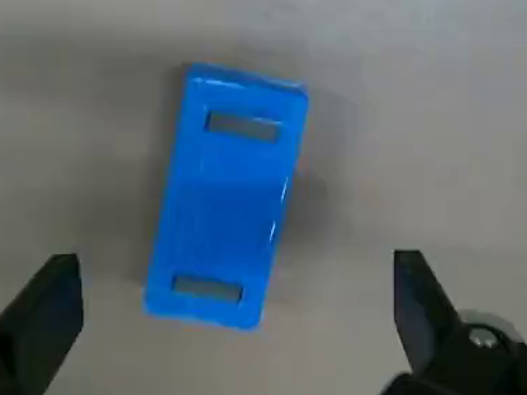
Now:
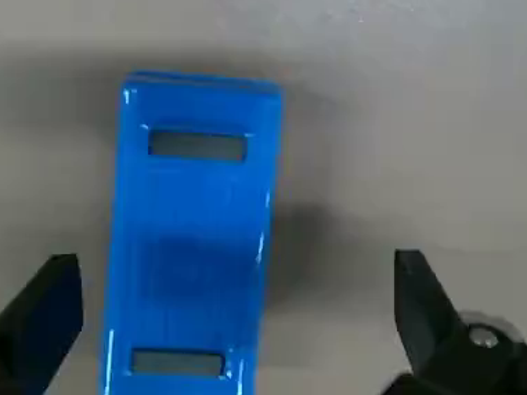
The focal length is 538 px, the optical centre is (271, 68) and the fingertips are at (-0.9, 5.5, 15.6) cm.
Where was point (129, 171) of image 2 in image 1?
[186, 143]
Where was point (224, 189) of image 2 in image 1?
[258, 163]
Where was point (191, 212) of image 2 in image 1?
[231, 178]
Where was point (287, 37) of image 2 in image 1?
[311, 41]
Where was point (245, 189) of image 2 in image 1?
[274, 166]
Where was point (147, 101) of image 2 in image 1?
[207, 91]
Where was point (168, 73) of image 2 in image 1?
[217, 68]
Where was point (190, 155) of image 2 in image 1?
[234, 133]
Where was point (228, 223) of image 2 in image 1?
[258, 189]
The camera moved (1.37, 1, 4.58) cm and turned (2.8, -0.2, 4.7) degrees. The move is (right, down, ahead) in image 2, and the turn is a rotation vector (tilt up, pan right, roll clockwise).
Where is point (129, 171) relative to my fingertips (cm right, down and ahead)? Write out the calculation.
Match in image 1: (186, 143)
Lens distortion: small
Without the rotation = (186, 143) rotated by (-2.8, 0.2, -4.7) degrees = (195, 177)
Disparity in x = 195 - 129 = 66 px
Pixels from centre = 195 - 271 = -76 px
Depth = (focal length * move right - pixels from centre * move ahead) / disparity = (538 * 1.37 - (-76) * 4.58) / 66 = (737.06 - (-348.08)) / 66 = 1085.14 / 66 = 16.4 cm
Right of the camera = (x - centre x) * depth / focal length = (129 - 271) * 16.4 / 538 = -4.3 cm
Down from the camera = (y - centre y) * depth / focal length = (171 - 68) * 16.4 / 538 = 3.1 cm
From the fingertips = (right, down, depth) - fingertips = (-4.3, 3.1, 16.4) - (-0.9, 5.5, 15.6) = (-3.4, -2.4, 0.8) cm
Between the fingers? no
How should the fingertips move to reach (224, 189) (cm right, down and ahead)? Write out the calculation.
Match in image 1: (258, 163)
Lens distortion: small
Without the rotation = (258, 163) rotated by (-2.8, 0.2, -4.7) degrees = (269, 191)
Disparity in x = 269 - 224 = 45 px
Pixels from centre = 269 - 271 = -2 px
Depth = (focal length * move right - pixels from centre * move ahead) / disparity = (538 * 1.37 - (-2) * 4.58) / 45 = (737.06 - (-9.16)) / 45 = 746.22 / 45 = 16.6 cm
Right of the camera = (x - centre x) * depth / focal length = (224 - 271) * 16.6 / 538 = -1.5 cm
Down from the camera = (y - centre y) * depth / focal length = (189 - 68) * 16.6 / 538 = 3.7 cm
From the fingertips = (right, down, depth) - fingertips = (-1.5, 3.7, 16.6) - (-0.9, 5.5, 15.6) = (-0.6, -1.8, 1.0) cm
Between the fingers? maybe
